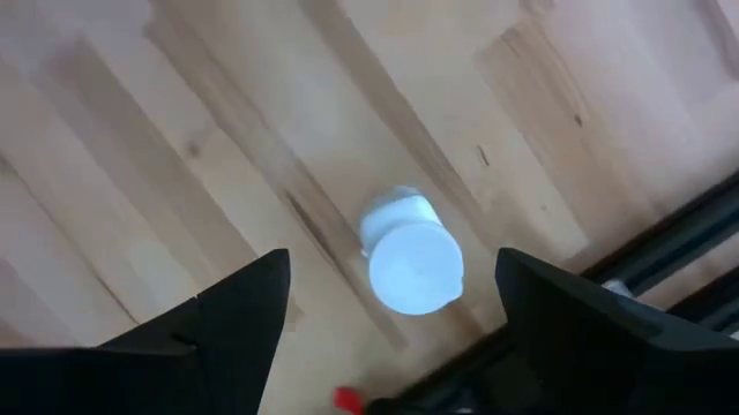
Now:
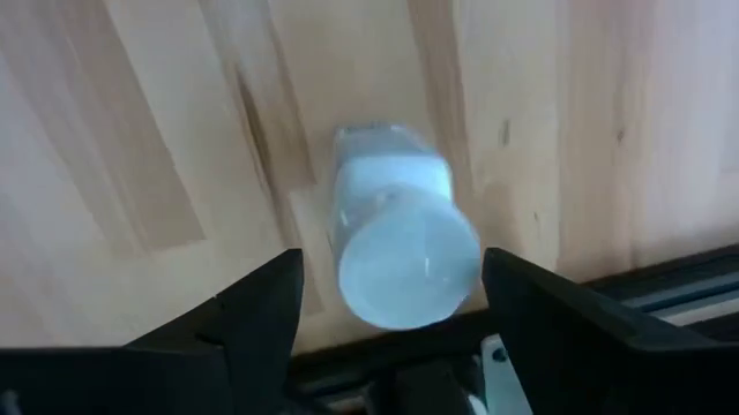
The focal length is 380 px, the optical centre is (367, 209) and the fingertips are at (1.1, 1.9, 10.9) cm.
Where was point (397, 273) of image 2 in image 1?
[409, 273]
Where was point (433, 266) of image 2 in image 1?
[432, 266]
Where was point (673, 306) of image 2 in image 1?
[715, 235]
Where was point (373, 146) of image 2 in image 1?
[377, 204]
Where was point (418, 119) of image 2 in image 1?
[414, 175]
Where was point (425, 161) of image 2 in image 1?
[410, 200]
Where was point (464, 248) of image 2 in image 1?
[448, 247]
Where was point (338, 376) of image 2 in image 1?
[441, 392]
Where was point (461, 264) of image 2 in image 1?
[450, 258]
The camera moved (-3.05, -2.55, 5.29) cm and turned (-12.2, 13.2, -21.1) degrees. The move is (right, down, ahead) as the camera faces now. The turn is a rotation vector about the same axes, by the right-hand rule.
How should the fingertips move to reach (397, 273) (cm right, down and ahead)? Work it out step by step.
Same point in image 1: (409, 273)
Lens distortion: small
Without the rotation = (409, 273) rotated by (12.2, -13.2, 21.1) degrees = (312, 188)
Shift in x = 312 - 397 = -85 px
Pixels from centre = 312 - 367 = -55 px
Depth = (focal length · move right - pixels from centre · move ahead) / shift = (380 · (-3.05) - (-55) · 5.29) / (-85) = (-1159 - (-290.95)) / (-85) = -868.05 / (-85) = 10.2 cm
Right of the camera = (x - centre x) · depth / focal length = (397 - 367) · 10.2 / 380 = 0.8 cm
Down from the camera = (y - centre y) · depth / focal length = (273 - 209) · 10.2 / 380 = 1.7 cm
From the fingertips = (right, down, depth) - fingertips = (0.8, 1.7, 10.2) - (1.1, 1.9, 10.9) = (-0.3, -0.2, -0.7) cm
Between the fingers? yes
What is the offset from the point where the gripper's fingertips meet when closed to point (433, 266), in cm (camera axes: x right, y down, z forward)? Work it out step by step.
Same point in image 1: (432, 266)
Lens distortion: small
Without the rotation = (432, 266) rotated by (12.2, -13.2, 21.1) degrees = (336, 189)
Shift in x = 336 - 433 = -97 px
Pixels from centre = 336 - 367 = -31 px
Depth = (focal length · move right - pixels from centre · move ahead) / shift = (380 · (-3.05) - (-31) · 5.29) / (-97) = (-1159 - (-163.99)) / (-97) = -995.01 / (-97) = 10.3 cm
Right of the camera = (x - centre x) · depth / focal length = (433 - 367) · 10.3 / 380 = 1.8 cm
Down from the camera = (y - centre y) · depth / focal length = (266 - 209) · 10.3 / 380 = 1.5 cm
From the fingertips = (right, down, depth) - fingertips = (1.8, 1.5, 10.3) - (1.1, 1.9, 10.9) = (0.7, -0.4, -0.6) cm
Between the fingers? yes
